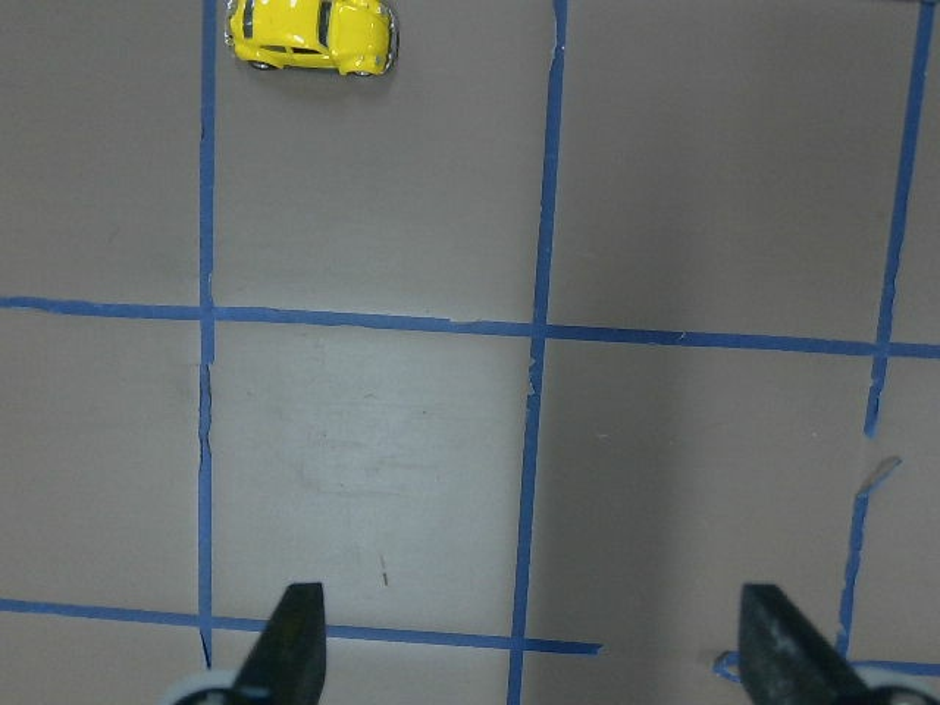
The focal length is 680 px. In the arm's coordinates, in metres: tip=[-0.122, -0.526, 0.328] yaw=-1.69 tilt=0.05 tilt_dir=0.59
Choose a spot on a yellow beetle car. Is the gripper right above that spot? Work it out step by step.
Yellow beetle car: at (312, 35)
Spot straight below the gripper: (510, 399)
Offset right in the image: about -0.122 m
Offset up in the image: about 0.244 m
Image right, in the arm's axes = (cos(yaw), sin(yaw)) = (cos(-1.69), sin(-1.69)) = (-0.119, -0.993)
Image up, in the arm's axes = (-sin(yaw), cos(yaw)) = (0.993, -0.119)
Move = offset right * image right + offset up * image up = -0.122 * (-0.119, -0.993) + 0.244 * (0.993, -0.119) = (0.257, 0.092) m
Target = tip + move = (-0.122, -0.526) + (0.257, 0.092) = (0.135, -0.434) m
Length of the move = sqrt(0.257^2 + 0.092^2) = 0.273 m
Lined up (within 0.02 m)? 0.273 >= 0.02, so no
